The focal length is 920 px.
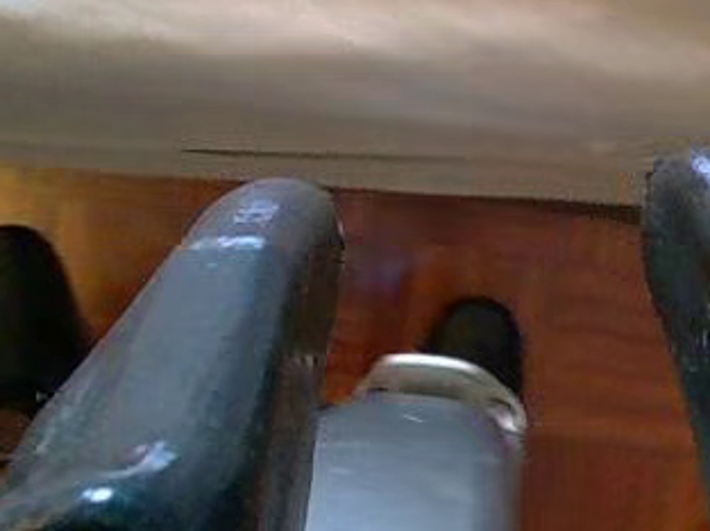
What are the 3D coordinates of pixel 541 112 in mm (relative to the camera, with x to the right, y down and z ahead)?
(57, -47, 272)

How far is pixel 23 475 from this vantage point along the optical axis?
2.51 inches

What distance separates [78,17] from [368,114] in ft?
0.281

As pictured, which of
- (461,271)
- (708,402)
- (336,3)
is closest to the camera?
(708,402)

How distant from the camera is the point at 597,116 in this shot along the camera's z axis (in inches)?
10.66

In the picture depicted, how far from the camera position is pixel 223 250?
7.4 cm

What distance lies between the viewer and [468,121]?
0.281m

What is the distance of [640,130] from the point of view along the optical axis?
10.75 inches

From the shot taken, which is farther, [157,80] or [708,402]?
[157,80]

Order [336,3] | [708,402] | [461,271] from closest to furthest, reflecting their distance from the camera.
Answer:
[708,402], [336,3], [461,271]

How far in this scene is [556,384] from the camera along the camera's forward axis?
69.2 centimetres

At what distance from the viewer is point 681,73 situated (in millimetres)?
245

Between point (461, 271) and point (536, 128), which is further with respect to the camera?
point (461, 271)

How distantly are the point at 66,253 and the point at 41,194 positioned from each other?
47 mm

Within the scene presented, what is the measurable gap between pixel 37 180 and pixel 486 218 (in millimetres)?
336

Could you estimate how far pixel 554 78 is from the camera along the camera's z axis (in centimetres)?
25.4

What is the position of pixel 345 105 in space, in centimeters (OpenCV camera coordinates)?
(-0.3, -4.8, 27.6)

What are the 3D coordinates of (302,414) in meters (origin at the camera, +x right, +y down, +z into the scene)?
(-0.004, 0.012, 0.074)

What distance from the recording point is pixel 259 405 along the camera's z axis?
0.063 metres

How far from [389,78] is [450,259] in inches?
17.21
